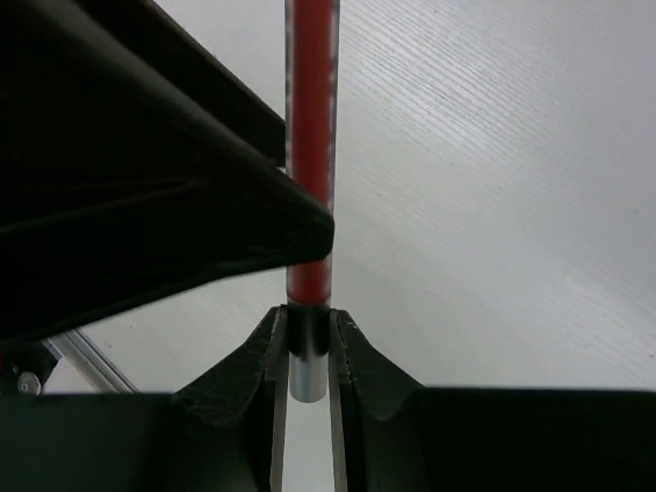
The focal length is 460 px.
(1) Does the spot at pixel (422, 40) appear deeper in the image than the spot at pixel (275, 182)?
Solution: yes
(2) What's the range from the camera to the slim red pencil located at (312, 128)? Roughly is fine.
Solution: 5 in
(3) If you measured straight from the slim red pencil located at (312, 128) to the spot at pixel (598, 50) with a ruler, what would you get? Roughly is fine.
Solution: 11 in
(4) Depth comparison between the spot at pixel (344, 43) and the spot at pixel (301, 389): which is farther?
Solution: the spot at pixel (344, 43)
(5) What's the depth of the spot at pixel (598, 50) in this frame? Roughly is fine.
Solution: 12 in
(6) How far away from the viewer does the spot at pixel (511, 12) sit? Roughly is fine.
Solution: 12 in
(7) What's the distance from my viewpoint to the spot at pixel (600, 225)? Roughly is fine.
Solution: 12 in
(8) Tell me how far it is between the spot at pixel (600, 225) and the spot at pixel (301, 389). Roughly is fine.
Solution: 9 in
